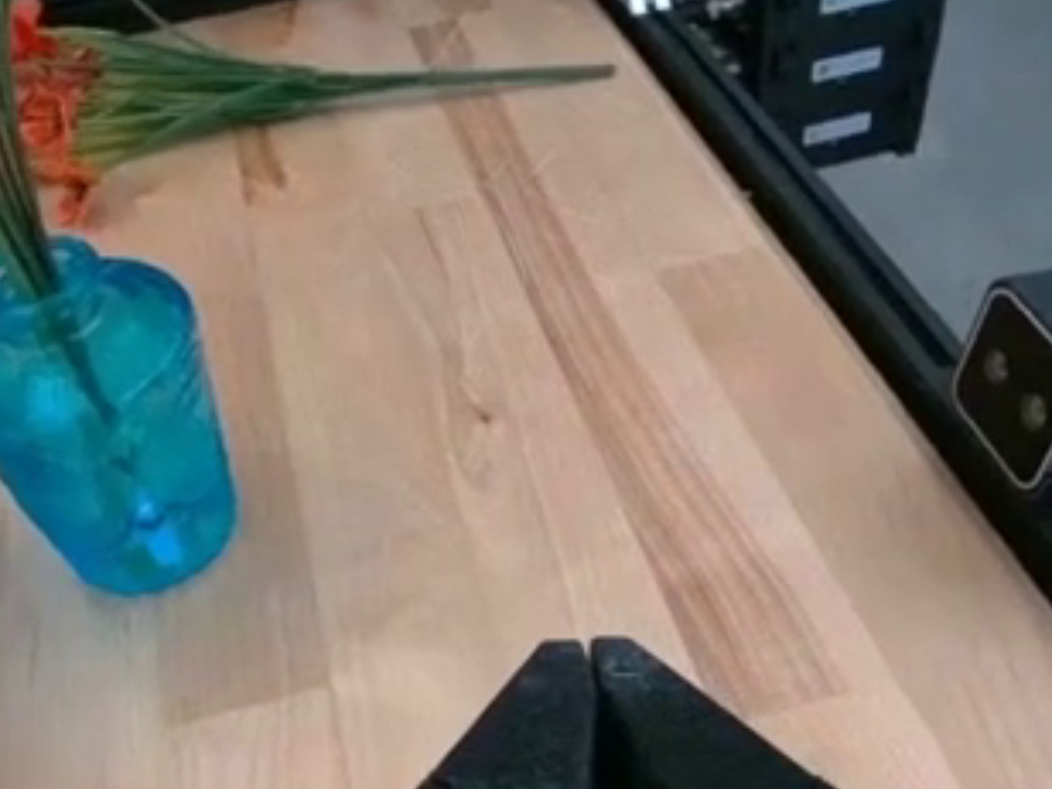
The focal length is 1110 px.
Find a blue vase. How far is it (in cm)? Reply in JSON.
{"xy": [73, 387], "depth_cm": 28.0}
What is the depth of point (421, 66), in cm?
53.8
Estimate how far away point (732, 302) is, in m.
0.392
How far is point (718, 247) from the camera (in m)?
0.415
